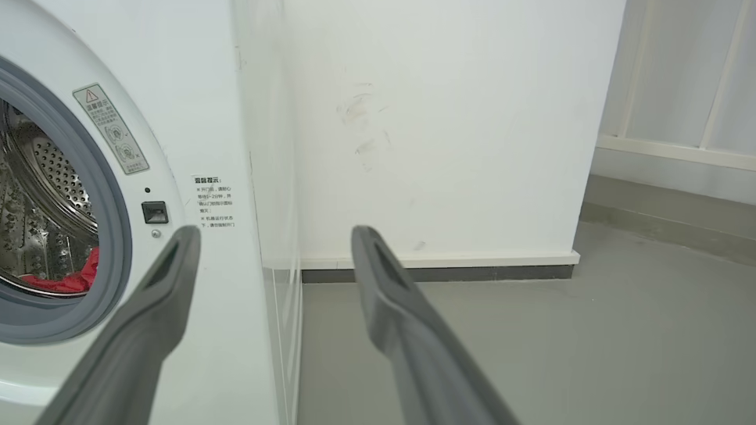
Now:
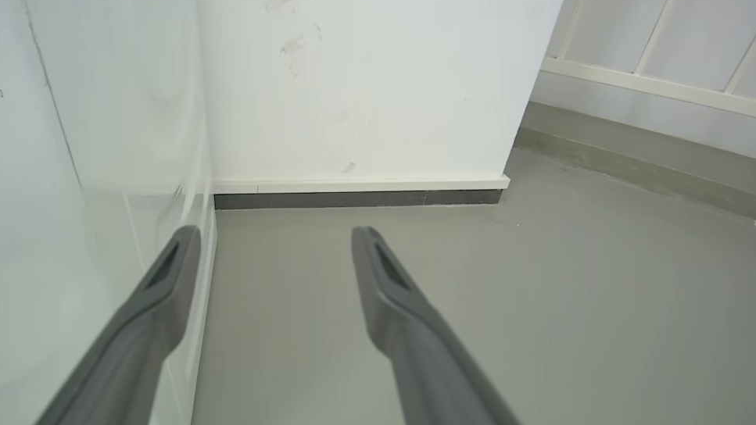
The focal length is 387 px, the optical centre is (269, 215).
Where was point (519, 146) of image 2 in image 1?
[589, 220]
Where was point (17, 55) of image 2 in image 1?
[246, 206]
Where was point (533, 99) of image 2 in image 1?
[600, 174]
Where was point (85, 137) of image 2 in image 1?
[264, 243]
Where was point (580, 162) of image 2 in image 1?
[656, 234]
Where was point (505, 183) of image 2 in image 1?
[575, 259]
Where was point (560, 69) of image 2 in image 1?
[621, 147]
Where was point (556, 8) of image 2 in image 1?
[600, 105]
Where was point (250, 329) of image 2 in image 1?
[338, 389]
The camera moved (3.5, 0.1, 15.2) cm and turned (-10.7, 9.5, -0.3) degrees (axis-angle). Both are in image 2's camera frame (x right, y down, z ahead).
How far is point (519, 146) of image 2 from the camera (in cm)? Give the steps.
In image 1: (589, 220)
Lens distortion: too large to triangulate
Depth ~ 122.9 cm
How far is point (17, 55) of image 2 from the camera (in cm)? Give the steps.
In image 1: (246, 206)
Lens distortion: small
Without the rotation = (246, 206) rotated by (10.7, -9.5, 0.3) degrees = (179, 131)
Shift in x = 179 - 17 = 162 px
Pixels from centre = 179 - 269 = -90 px
Depth = (focal length * move right - pixels from centre * move ahead) / shift = (387 * 3.5 - (-90) * 15.2) / 162 = (1354.5 - (-1368)) / 162 = 2722.5 / 162 = 16.8 cm
